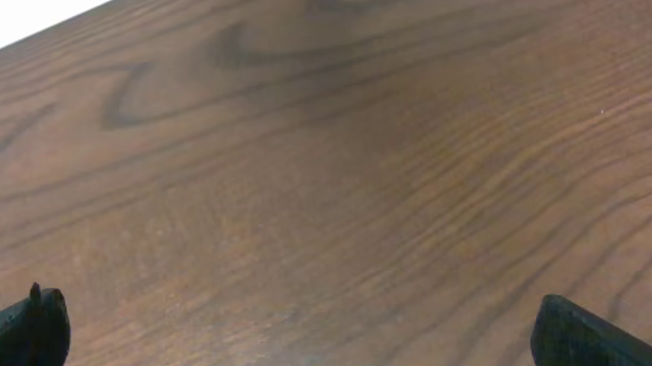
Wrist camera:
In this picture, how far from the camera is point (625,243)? 28.3cm
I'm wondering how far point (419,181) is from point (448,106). 5.5cm
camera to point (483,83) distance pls 31.1cm
